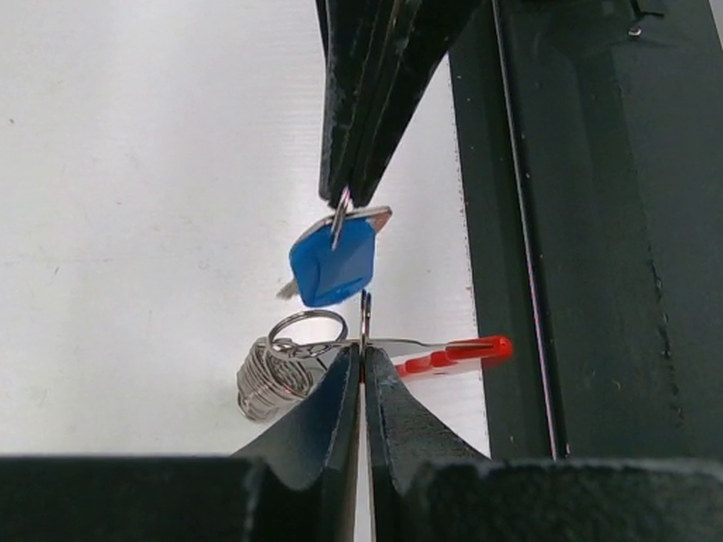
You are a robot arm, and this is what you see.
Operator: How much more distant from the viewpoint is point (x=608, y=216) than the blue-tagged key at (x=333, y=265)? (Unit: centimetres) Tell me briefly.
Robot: Around 16.7 cm deeper.
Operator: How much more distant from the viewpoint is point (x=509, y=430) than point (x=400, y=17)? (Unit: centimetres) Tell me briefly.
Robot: Around 18.7 cm deeper.
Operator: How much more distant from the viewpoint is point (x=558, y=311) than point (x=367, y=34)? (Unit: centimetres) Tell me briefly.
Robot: Around 19.9 cm deeper.
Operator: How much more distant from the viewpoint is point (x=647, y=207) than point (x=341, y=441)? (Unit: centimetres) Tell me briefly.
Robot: Around 22.2 cm deeper.
